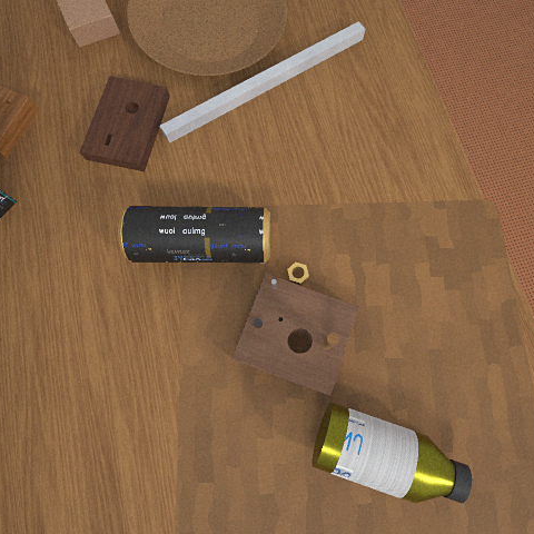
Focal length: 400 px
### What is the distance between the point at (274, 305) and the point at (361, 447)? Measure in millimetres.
140

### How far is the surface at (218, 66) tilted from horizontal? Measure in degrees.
26

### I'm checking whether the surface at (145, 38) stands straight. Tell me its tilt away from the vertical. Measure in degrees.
62

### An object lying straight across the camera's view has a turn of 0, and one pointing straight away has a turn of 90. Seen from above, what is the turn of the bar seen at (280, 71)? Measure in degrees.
33

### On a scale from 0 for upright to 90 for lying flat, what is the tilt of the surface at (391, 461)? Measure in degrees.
90

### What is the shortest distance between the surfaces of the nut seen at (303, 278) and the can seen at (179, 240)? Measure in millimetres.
21

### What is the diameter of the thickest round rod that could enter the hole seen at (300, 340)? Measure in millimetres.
23

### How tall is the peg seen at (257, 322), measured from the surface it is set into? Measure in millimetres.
6

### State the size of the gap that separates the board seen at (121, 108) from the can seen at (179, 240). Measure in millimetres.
55

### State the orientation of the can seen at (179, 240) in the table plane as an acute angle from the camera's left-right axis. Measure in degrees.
1

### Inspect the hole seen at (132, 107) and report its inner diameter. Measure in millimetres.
14

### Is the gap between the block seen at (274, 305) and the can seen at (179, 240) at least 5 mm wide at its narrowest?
yes

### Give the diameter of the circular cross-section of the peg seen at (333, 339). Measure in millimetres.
10

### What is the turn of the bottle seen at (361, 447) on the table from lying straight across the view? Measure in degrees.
20

